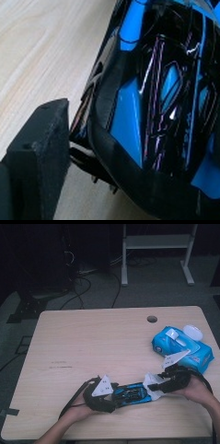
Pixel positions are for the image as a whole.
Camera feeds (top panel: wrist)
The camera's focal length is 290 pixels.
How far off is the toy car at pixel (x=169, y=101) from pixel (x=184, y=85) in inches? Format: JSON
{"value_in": 0.3}
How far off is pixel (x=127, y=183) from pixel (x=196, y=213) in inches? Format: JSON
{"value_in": 0.9}
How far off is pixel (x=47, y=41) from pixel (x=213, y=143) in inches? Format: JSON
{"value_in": 5.5}
